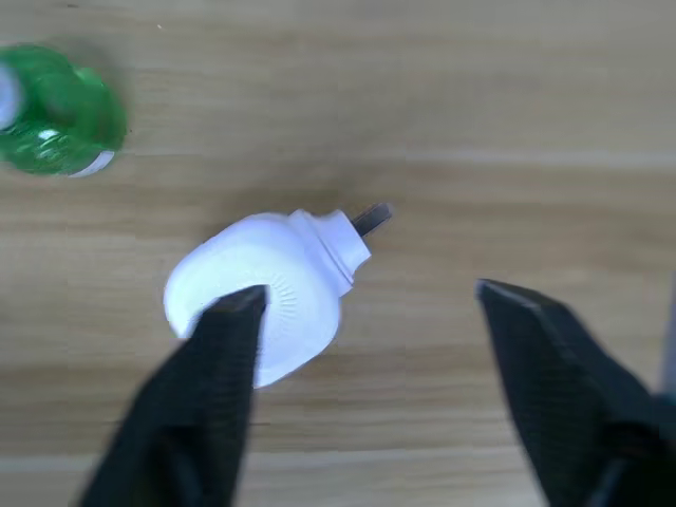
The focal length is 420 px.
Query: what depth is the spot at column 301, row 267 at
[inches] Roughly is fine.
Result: The depth is 5 in.
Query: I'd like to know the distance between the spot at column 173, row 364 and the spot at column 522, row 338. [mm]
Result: The distance is about 65 mm.
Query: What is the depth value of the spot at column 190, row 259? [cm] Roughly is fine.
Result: About 13 cm from the camera.
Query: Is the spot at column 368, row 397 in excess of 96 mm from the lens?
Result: Yep.
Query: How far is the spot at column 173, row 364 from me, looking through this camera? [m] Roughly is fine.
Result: Its depth is about 0.07 m.
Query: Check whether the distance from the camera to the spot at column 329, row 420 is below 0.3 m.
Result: Yep.
